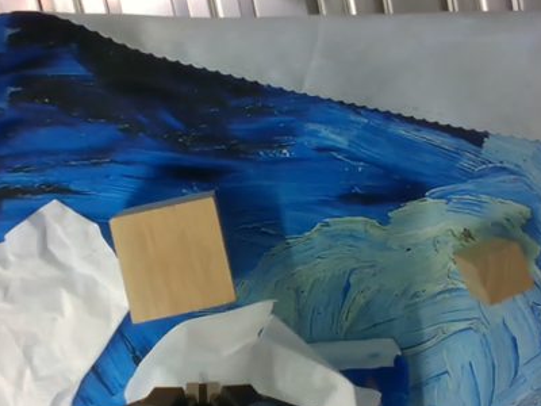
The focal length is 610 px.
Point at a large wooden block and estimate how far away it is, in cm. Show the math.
Pixel: (169, 242)
Edges: (160, 203), (184, 312)
Size in the image = sqrt((184 - 160)^2 + (312 - 203)^2) = 112 px
Physical size: about 6.1 cm
Depth = focal length * physical size / size in the image = 610 * 6.1 / 112 = 33.2 cm
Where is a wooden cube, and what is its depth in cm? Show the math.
Pixel: (490, 263)
Edges: (483, 243), (506, 298)
Size in the image = sqrt((506 - 483)^2 + (298 - 243)^2) = 60 px
Physical size: about 3.5 cm
Depth = focal length * physical size / size in the image = 610 * 3.5 / 60 = 35.6 cm
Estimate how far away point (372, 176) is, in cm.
38.6
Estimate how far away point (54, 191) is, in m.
0.381
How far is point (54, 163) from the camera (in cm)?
38.0
